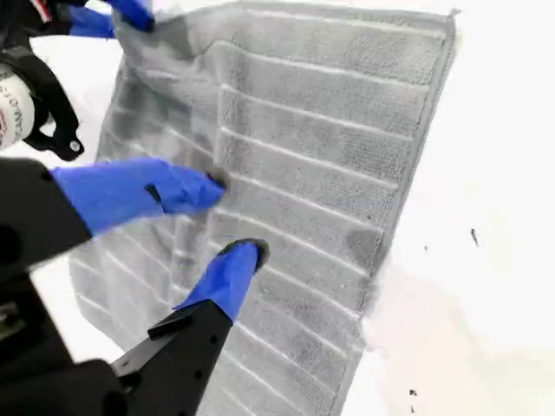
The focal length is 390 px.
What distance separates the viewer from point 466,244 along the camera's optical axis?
0.178 metres

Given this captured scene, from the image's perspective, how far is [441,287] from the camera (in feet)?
0.609

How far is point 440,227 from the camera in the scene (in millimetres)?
181

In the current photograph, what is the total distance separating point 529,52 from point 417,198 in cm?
7.3

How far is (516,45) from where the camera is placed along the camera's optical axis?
0.516 feet

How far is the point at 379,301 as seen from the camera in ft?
0.661

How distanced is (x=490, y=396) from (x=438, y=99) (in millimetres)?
137

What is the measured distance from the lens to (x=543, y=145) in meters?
0.157

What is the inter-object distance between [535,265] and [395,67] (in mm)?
102

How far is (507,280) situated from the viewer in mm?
171

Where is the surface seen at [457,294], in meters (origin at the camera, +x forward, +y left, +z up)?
(0.183, -0.082, -0.040)

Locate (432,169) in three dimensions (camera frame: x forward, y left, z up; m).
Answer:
(0.178, -0.069, 0.017)

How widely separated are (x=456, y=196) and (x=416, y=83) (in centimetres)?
5.3

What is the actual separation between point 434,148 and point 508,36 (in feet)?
0.169

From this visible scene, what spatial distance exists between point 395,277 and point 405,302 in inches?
0.51

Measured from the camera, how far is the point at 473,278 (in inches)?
7.01

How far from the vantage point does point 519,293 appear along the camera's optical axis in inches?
6.67

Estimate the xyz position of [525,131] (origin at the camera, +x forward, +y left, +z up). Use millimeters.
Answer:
(160, -100, 31)
